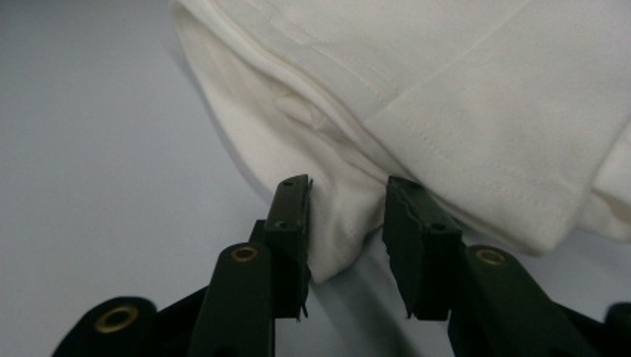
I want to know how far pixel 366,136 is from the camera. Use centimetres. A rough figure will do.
10 centimetres
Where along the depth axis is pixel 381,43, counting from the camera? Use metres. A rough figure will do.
0.11 metres
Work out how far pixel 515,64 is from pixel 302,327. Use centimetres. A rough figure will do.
11 centimetres
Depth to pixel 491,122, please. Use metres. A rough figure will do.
0.09 metres
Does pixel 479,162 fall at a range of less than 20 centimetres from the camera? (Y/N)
Y
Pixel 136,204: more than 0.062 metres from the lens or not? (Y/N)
Y
